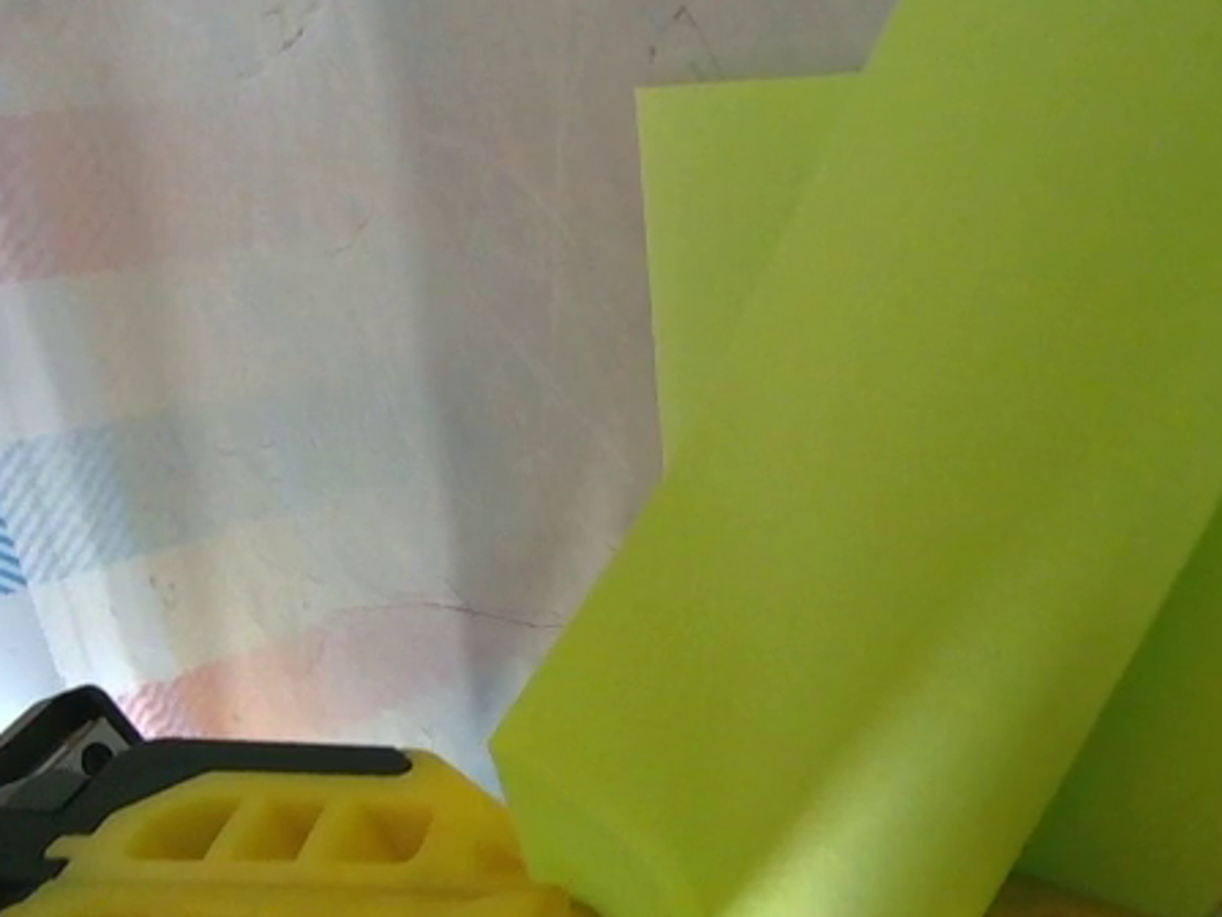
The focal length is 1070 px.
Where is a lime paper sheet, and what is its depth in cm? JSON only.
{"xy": [1138, 113], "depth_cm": 5.7}
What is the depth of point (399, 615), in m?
0.176
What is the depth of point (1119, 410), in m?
0.062
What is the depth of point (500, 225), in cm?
11.8
